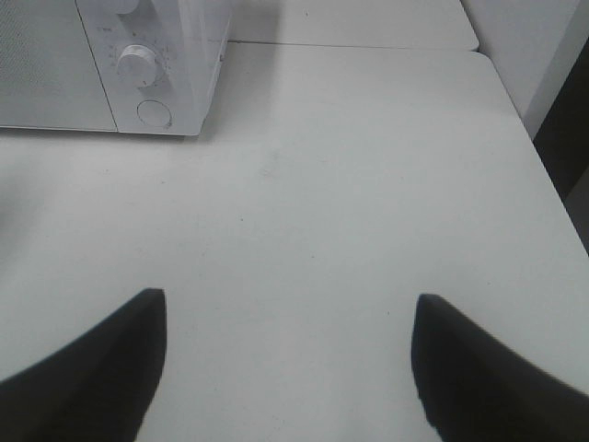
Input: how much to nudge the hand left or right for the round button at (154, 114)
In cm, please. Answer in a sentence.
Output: The left/right gap between the gripper fingers and the round button at (154, 114) measures 14.5cm left.
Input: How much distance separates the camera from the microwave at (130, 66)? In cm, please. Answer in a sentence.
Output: The microwave at (130, 66) lies at roughly 44.2cm from the camera.
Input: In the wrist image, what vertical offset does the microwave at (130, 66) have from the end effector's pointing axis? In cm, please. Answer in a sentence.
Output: In the tool frame, the up-or-down offset from the tool line to the microwave at (130, 66) is 3.7cm up.
